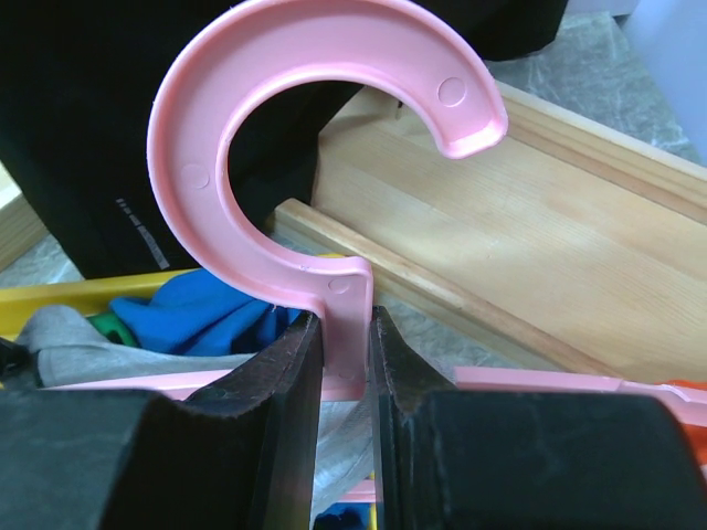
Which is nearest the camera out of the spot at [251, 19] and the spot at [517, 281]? spot at [251, 19]
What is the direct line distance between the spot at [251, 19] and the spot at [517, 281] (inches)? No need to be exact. 14
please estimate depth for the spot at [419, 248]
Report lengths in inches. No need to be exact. 16
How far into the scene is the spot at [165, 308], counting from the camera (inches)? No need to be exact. 11
